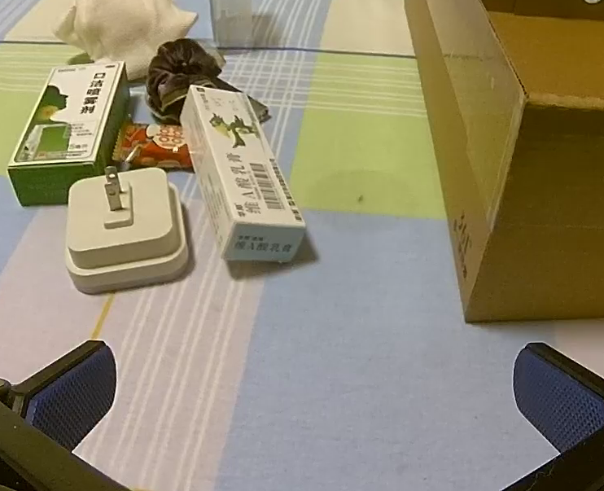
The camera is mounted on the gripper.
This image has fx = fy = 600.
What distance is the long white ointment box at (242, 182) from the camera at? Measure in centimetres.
31.3 cm
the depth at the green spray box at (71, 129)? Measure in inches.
13.9 in
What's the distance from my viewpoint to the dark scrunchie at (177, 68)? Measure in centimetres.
39.9 cm
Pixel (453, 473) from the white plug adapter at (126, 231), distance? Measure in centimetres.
19.2 cm
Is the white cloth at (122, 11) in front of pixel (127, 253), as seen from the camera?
no
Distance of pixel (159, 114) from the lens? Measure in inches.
15.6 in
